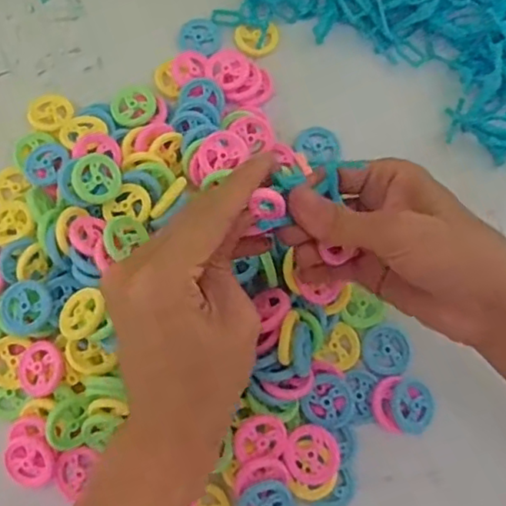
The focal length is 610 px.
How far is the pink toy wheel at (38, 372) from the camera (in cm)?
34.4
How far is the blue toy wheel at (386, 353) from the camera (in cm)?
36.1
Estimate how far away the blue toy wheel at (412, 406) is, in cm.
34.7
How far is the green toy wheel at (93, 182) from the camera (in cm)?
36.5
